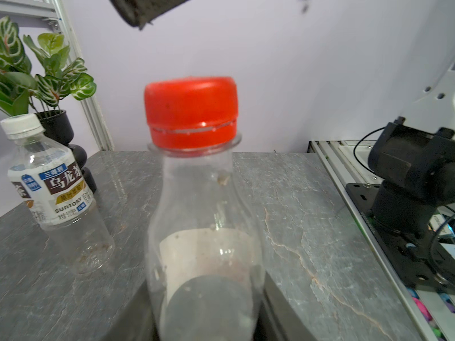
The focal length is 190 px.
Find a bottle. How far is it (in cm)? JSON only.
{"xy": [45, 173], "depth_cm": 20.2}
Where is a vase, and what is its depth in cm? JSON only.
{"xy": [54, 120], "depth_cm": 35.9}
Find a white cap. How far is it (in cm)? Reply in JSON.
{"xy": [22, 126], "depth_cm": 19.3}
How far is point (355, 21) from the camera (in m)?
0.438
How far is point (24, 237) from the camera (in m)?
0.360
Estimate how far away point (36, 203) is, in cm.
21.1
